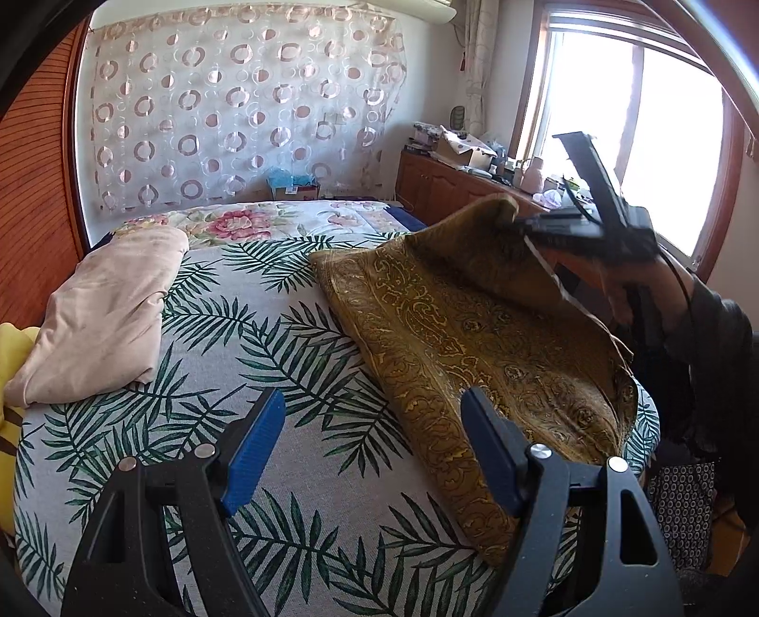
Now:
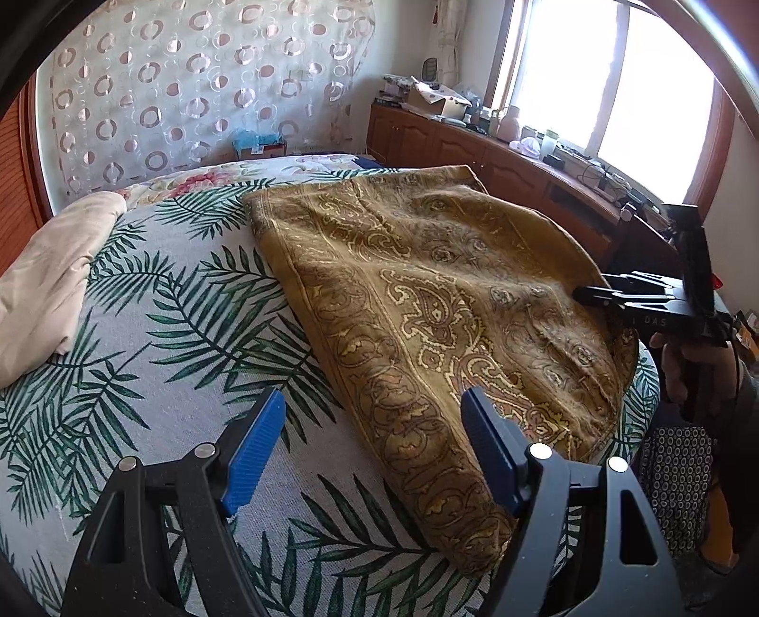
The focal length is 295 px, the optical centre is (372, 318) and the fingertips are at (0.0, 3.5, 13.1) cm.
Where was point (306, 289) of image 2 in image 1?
[373, 356]
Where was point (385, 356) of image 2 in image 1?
[437, 410]
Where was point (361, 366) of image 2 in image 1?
[418, 421]
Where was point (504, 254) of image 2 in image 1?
[523, 325]
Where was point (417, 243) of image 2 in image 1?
[452, 314]
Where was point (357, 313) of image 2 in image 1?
[414, 378]
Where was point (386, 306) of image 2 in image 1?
[434, 373]
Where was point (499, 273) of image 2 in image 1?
[516, 342]
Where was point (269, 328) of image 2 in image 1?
[355, 380]
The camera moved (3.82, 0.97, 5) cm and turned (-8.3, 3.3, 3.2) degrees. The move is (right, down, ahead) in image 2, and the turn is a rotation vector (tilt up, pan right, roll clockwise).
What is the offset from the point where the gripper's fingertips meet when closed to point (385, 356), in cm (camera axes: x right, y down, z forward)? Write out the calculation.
Match in image 1: (437, 410)
Lens distortion: too large to triangulate
Depth by eye ~ 14.5 cm
Right of the camera = (x - centre x) * depth / focal length = (385 - 372) * 14.5 / 295 = 0.6 cm
Down from the camera = (y - centre y) * depth / focal length = (356 - 318) * 14.5 / 295 = 1.9 cm
From the fingertips = (right, down, depth) - fingertips = (0.6, 1.9, 14.5) - (0.0, 3.5, 13.1) = (0.6, -1.6, 1.4) cm
Between the fingers? no
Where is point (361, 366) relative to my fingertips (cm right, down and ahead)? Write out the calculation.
Match in image 1: (418, 421)
Lens distortion: too large to triangulate
Depth by eye ~ 14.1 cm
Right of the camera = (x - centre x) * depth / focal length = (361 - 372) * 14.1 / 295 = -0.5 cm
Down from the camera = (y - centre y) * depth / focal length = (366 - 318) * 14.1 / 295 = 2.3 cm
From the fingertips = (right, down, depth) - fingertips = (-0.5, 2.3, 14.1) - (0.0, 3.5, 13.1) = (-0.5, -1.2, 1.0) cm
Between the fingers? maybe
